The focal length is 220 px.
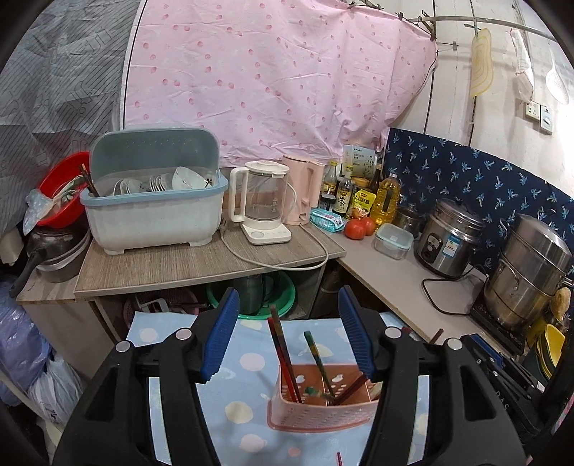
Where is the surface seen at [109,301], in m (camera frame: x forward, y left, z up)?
(0.466, 0.522, -0.201)

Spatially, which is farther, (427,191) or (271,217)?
(427,191)

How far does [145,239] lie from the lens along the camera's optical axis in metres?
0.485

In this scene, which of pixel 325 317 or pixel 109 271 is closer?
pixel 109 271

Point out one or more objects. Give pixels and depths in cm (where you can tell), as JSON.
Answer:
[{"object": "dish drainer", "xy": [150, 215], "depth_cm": 45.3}, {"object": "blue dotted cloth", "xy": [248, 362], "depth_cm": 37.0}, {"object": "pink perforated utensil basket", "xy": [319, 412], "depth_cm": 20.8}, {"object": "wooden shelf", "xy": [201, 262], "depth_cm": 53.0}, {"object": "pink kettle", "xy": [305, 190], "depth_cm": 74.7}, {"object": "glass kettle", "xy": [262, 208]}]

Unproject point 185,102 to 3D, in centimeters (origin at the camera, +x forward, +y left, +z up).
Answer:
(57.4, 33.4, 42.5)

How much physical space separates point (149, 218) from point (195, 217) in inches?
4.73

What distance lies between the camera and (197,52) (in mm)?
490

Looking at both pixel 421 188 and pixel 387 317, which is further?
pixel 421 188

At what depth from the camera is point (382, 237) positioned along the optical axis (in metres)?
0.762

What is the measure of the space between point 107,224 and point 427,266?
3.373 feet

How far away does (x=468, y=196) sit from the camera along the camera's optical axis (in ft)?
2.449

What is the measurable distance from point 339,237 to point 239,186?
1.415ft

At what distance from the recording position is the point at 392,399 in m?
0.044

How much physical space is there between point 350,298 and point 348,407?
0.201 metres

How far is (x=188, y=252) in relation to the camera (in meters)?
0.555

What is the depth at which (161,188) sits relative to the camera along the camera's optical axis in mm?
549

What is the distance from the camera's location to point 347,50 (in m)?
0.737
